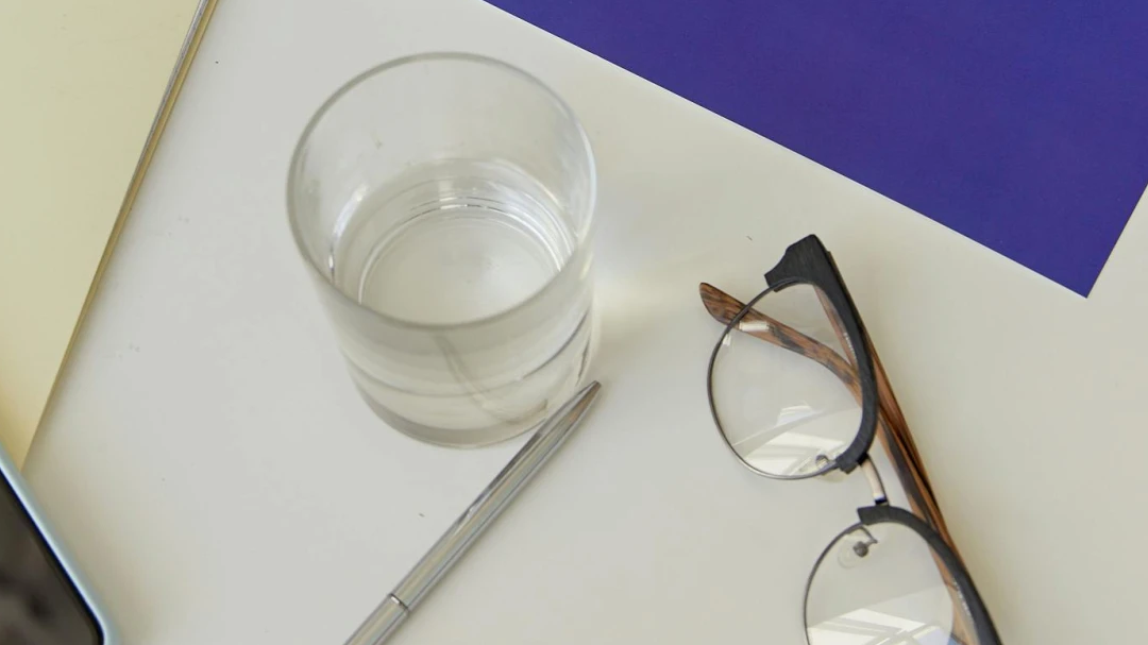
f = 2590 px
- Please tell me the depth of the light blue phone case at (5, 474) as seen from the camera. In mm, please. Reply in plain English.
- Looking through the camera, the light blue phone case at (5, 474) is about 651 millimeters away.
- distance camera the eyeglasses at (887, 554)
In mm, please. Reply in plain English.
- The camera sees the eyeglasses at (887, 554) at a depth of 619 millimeters.
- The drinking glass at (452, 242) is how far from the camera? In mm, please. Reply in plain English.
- From the viewpoint of this photo, the drinking glass at (452, 242) is 663 millimeters away.
